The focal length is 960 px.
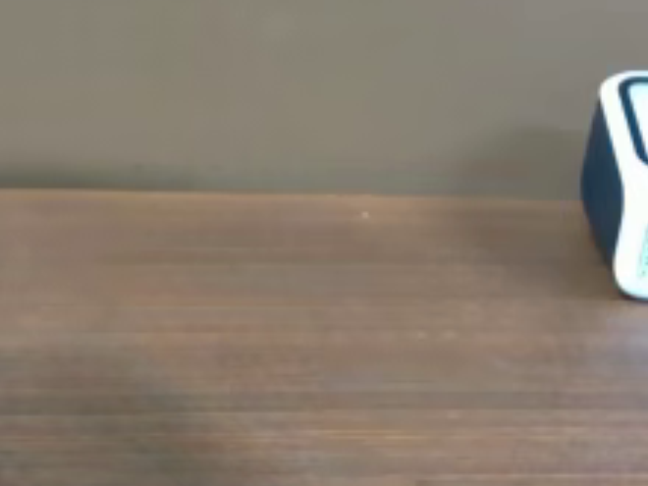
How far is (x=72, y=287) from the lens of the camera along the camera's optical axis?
0.502 metres

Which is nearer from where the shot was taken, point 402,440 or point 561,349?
point 402,440

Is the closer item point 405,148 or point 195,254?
point 195,254

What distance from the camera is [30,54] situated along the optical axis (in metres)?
0.592

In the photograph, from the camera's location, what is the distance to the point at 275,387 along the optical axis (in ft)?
1.427

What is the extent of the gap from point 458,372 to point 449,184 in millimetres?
225

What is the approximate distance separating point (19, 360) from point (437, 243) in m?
0.261

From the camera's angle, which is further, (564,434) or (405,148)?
(405,148)

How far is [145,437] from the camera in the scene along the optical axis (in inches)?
15.50

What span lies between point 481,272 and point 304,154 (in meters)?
0.152

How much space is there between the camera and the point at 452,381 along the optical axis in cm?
45.4

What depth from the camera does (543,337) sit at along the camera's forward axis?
1.628 ft

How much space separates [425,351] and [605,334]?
0.094 m

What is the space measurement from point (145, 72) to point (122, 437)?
0.288 m

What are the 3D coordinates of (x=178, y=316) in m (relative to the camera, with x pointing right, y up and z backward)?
(-0.075, -0.037, -0.483)

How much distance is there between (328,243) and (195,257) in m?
0.081

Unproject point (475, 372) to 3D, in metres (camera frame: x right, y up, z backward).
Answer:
(0.068, -0.061, -0.463)

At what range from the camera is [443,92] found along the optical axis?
2.085 ft

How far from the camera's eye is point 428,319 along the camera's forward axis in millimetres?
502

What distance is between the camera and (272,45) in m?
0.609

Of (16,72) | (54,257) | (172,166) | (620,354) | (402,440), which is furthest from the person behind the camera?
(172,166)

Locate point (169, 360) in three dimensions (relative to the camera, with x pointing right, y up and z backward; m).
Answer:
(-0.073, -0.056, -0.446)

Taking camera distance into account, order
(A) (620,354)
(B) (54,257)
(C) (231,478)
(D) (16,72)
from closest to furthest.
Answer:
(C) (231,478) < (A) (620,354) < (B) (54,257) < (D) (16,72)
